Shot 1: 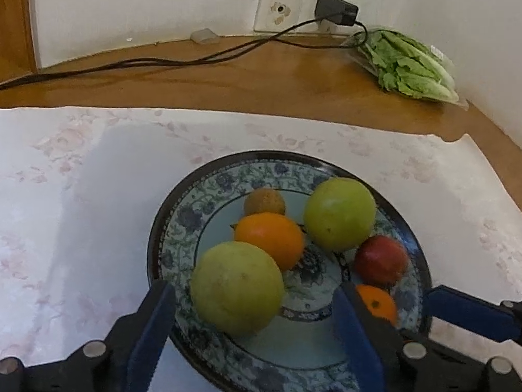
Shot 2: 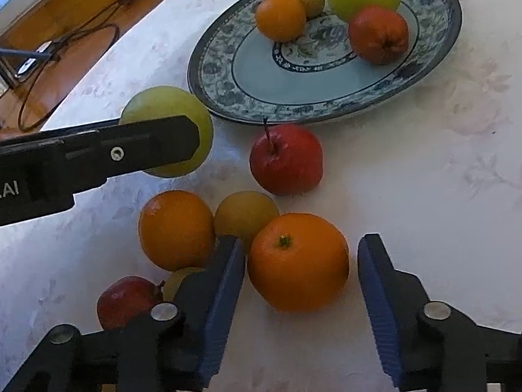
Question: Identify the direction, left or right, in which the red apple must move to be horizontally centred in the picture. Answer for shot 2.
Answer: right

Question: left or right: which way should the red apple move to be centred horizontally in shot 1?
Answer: left

